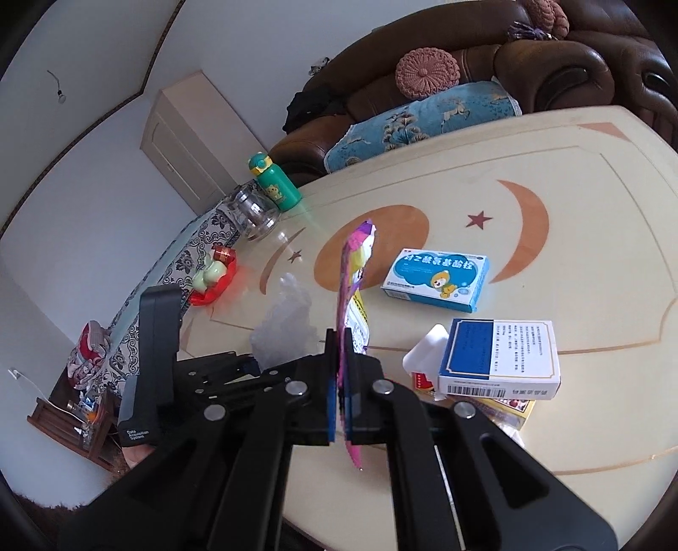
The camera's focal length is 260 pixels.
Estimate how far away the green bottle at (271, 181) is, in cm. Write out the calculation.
Physical size ≈ 8.1 cm
Opposite edges: (262, 189), (284, 172)
Size in pixels = √((284 - 262)² + (189 - 172)²) = 28 px
Depth = focal length × physical size / size in pixels = 260 × 8.1 / 28 = 75.2 cm
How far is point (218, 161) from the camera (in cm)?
213.3
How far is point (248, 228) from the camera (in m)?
0.74
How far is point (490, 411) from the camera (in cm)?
13.8
